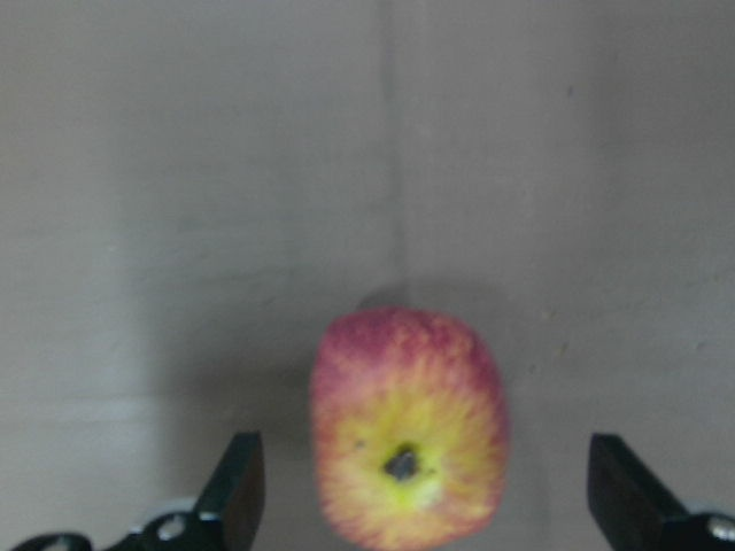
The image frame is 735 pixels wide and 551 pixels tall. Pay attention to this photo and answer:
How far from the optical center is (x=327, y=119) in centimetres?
20.1

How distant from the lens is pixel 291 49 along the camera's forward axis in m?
0.199

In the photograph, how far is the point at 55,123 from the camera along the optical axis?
0.207 meters

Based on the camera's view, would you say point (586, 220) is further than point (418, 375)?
Yes

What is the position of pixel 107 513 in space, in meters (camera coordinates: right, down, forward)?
(-0.110, 0.100, 0.220)

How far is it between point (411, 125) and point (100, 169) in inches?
4.83

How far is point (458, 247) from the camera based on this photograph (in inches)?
7.98

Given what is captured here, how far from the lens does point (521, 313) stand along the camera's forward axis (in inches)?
8.01

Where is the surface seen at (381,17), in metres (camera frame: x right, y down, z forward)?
(0.003, -0.095, 0.196)

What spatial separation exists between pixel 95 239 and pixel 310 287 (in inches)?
3.46

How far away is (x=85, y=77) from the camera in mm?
205

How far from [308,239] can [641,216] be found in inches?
4.96

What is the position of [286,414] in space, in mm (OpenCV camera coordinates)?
(-34, 56, 211)

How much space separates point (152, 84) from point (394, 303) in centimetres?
12.6

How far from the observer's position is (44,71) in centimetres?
20.6

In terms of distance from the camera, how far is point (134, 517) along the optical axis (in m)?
0.219

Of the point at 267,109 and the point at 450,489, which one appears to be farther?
the point at 267,109

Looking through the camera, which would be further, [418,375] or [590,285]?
[590,285]

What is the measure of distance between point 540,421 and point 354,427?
90 mm

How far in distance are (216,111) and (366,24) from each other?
0.215 ft

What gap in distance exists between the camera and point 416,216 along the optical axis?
0.665 ft
